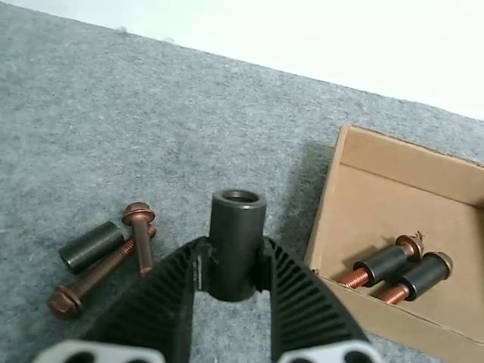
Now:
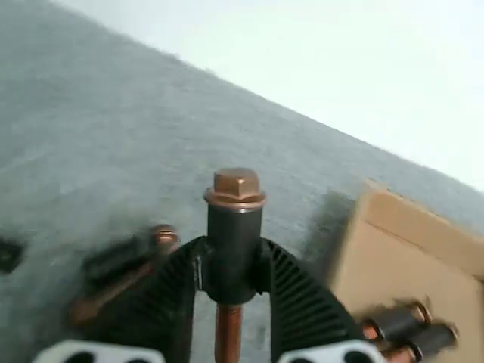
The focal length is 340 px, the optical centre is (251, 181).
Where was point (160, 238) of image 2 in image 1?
[135, 217]
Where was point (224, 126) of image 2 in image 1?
[187, 94]
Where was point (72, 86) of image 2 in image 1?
[15, 78]
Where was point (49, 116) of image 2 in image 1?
out of view
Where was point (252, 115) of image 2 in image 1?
[215, 78]
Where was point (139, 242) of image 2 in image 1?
[112, 225]
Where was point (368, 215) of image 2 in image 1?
[348, 158]
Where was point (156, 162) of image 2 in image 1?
[118, 143]
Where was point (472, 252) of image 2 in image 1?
[456, 176]
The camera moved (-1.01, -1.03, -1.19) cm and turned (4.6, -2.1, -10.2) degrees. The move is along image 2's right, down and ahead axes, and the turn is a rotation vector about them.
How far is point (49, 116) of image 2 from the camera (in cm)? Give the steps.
In image 1: out of view, so can't triangulate
Depth ≈ 30.6 cm
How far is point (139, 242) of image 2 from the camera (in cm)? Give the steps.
In image 1: (112, 225)
Lens distortion: small
Without the rotation = (112, 225) rotated by (-4.6, 2.1, 10.2) degrees = (117, 228)
Shift in x = 117 - 139 = -22 px
Pixels from centre = 117 - 251 = -134 px
Depth = (focal length × move right - pixels from centre × move ahead) / shift = (340 × (-1.01) - (-134) × (-1.19)) / (-22) = (-343.4 - 159.46) / (-22) = -502.86 / (-22) = 22.9 cm
